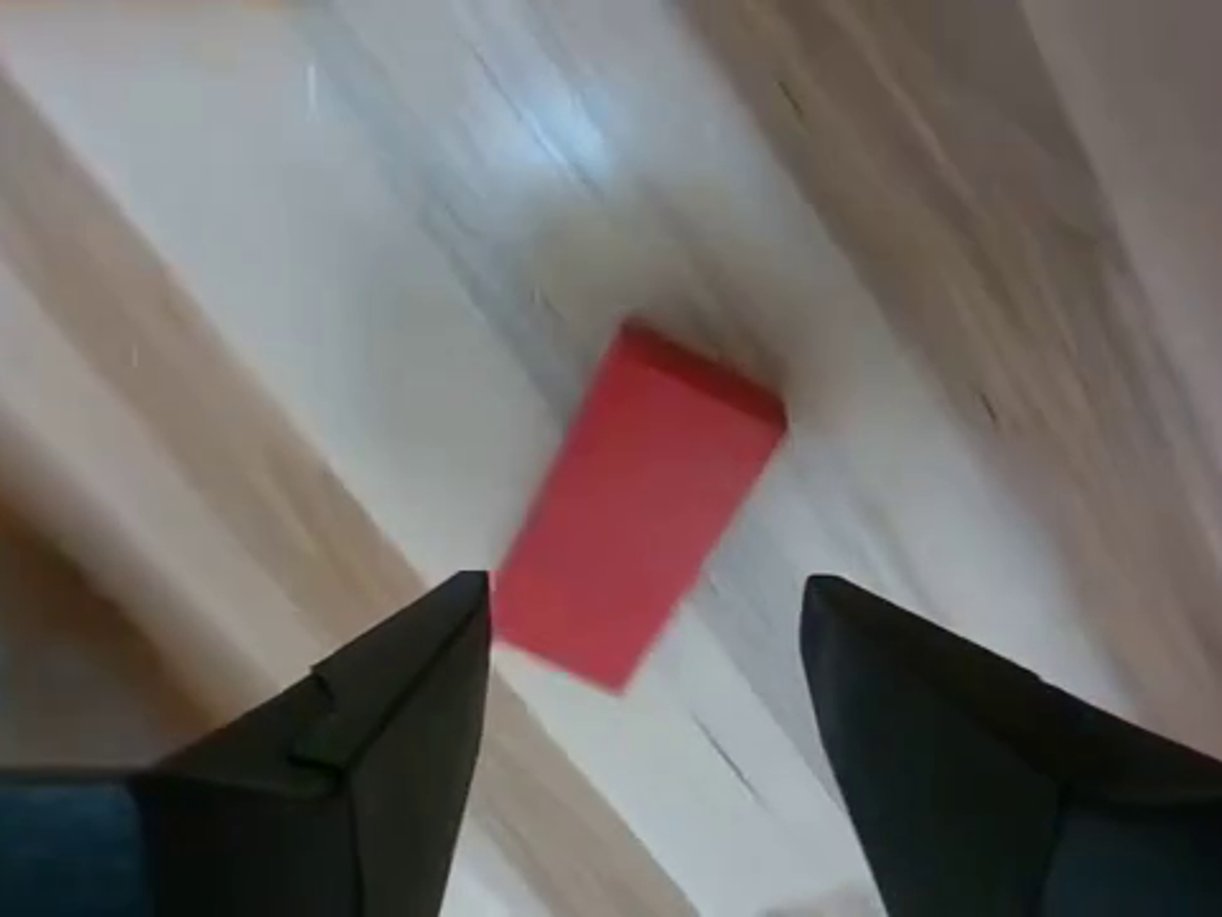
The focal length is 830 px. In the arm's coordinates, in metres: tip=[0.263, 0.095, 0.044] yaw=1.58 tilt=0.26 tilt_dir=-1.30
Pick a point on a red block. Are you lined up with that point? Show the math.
Red block: at (642, 505)
Going straight down, the gripper lands at: (678, 524)
Gap right in the image ≈ -0.006 m
Gap up in the image ≈ 0.003 m
Image right, in the arm's axes = (cos(yaw), sin(yaw)) = (cos(1.58), sin(1.58)) = (-0.009, 1.000)
Image up, in the arm's axes = (-sin(yaw), cos(yaw)) = (-1.000, -0.009)
Move = gap right × image right + gap up × image up = -0.006 × (-0.009, 1.000) + 0.003 × (-1.000, -0.009) = (-0.003, -0.006) m
Target = tip + move = (0.263, 0.095) + (-0.003, -0.006) = (0.260, 0.089) m
Length of the move = √((-0.003)² + (-0.006)²) = 0.007 m
Lined up (within 0.02 m)? 0.007 < 0.02, so yes
